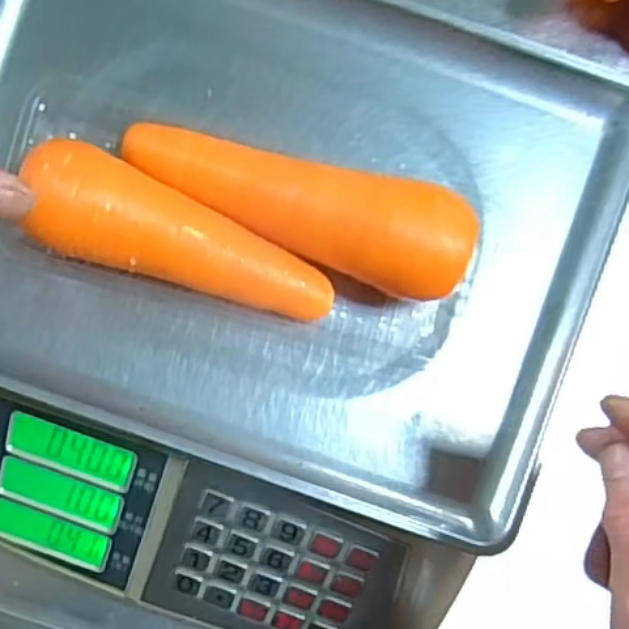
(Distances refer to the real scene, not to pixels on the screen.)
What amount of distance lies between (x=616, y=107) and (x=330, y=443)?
0.713 feet

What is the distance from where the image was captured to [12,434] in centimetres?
40.1

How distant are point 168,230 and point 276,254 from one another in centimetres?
5.1

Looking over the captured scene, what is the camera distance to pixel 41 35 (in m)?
0.395

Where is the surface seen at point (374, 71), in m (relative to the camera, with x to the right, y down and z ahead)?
(0.025, -0.116, 0.416)

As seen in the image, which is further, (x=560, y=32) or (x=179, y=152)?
(x=560, y=32)

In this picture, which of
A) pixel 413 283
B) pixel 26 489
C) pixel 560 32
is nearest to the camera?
pixel 413 283

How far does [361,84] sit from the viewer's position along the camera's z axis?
0.414 metres

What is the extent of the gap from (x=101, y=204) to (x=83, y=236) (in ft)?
0.053

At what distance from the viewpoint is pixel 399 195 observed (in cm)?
35.9

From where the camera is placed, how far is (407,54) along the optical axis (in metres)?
0.421

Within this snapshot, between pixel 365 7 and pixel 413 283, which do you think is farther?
pixel 365 7

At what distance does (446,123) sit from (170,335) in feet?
0.571

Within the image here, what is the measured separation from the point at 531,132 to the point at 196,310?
0.190 metres

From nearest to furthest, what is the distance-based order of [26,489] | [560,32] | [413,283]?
1. [413,283]
2. [26,489]
3. [560,32]

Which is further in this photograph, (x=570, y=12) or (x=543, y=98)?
(x=570, y=12)

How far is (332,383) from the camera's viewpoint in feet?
1.283

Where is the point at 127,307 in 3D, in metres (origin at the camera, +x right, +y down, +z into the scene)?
(-0.097, -0.002, 0.386)

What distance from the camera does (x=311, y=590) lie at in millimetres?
416

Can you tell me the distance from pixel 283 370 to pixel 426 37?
18.1cm

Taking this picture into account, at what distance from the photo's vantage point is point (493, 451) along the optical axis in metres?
0.391

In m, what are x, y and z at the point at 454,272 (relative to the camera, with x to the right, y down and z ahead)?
(0.058, -0.015, 0.359)

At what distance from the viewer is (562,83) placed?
1.419 feet
